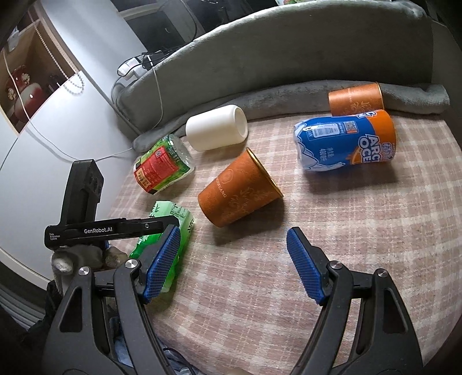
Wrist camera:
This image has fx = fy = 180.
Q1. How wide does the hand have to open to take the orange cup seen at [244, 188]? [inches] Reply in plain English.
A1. To grasp the orange cup seen at [244, 188], the gripper must open about 2.2 inches.

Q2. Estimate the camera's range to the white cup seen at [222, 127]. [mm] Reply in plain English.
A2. The depth of the white cup seen at [222, 127] is 282 millimeters.

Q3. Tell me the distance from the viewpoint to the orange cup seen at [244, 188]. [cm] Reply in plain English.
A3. The distance between the lens and the orange cup seen at [244, 188] is 18.2 centimeters.

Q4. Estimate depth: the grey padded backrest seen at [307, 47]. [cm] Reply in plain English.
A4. In camera coordinates, the grey padded backrest seen at [307, 47] has a depth of 21.6 centimeters.

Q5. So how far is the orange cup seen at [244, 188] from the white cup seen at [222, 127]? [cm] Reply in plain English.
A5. distance from the orange cup seen at [244, 188] to the white cup seen at [222, 127] is roughly 14.1 centimeters

